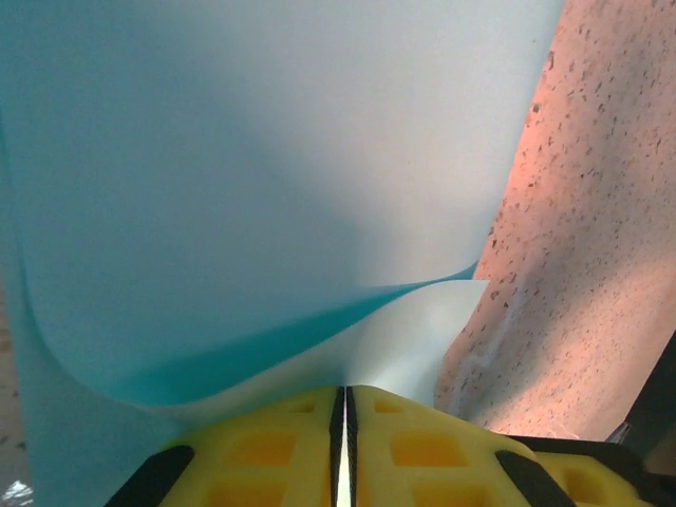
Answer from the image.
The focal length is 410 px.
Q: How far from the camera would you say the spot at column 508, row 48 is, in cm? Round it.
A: 8 centimeters
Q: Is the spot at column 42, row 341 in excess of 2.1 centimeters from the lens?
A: yep
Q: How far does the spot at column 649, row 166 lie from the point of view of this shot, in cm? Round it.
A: 17 centimeters
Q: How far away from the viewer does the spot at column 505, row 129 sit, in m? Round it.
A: 0.09 meters
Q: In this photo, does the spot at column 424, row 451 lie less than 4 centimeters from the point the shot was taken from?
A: nope
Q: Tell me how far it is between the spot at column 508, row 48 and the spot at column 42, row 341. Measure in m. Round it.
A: 0.09 meters
